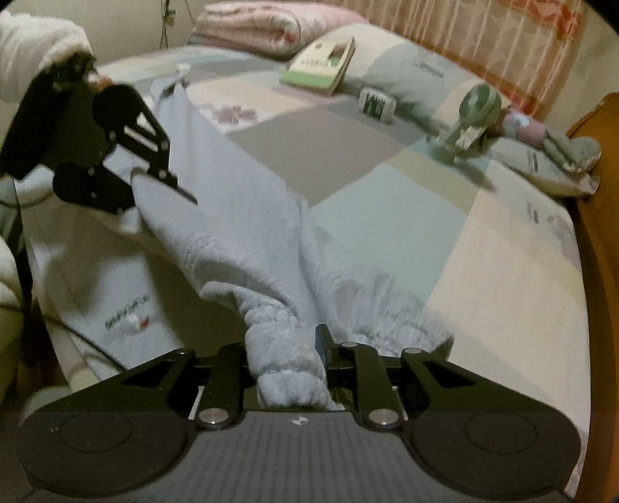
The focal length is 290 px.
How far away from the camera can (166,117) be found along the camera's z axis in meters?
0.451

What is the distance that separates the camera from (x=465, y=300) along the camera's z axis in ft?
0.942

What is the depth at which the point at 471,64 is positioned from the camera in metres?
1.517

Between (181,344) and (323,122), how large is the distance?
0.501 m

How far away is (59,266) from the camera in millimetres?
223

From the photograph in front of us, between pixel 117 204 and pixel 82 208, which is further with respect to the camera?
pixel 82 208

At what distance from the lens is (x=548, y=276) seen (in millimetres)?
352

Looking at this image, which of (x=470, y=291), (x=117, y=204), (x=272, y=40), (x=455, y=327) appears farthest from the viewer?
(x=272, y=40)

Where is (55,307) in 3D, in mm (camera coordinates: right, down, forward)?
(-228, 38, 194)

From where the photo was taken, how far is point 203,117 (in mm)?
454

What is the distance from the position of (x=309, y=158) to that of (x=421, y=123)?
399 mm

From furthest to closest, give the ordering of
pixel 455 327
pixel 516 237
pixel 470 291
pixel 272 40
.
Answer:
pixel 272 40, pixel 516 237, pixel 470 291, pixel 455 327

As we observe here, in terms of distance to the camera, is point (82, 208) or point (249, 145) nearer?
point (82, 208)

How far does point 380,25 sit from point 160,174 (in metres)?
2.572

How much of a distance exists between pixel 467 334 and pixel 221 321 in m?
0.236

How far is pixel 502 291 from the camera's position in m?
0.307

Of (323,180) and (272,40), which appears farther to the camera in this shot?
(272,40)

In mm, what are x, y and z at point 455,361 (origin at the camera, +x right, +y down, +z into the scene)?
(144, 88, 232)

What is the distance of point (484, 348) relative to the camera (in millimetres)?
247

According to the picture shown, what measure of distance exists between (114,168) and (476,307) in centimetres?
50.9

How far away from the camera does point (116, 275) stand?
0.232m

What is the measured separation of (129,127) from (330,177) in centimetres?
27.3

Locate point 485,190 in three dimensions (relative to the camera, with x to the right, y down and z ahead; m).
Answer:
(0.376, -0.156, 0.488)
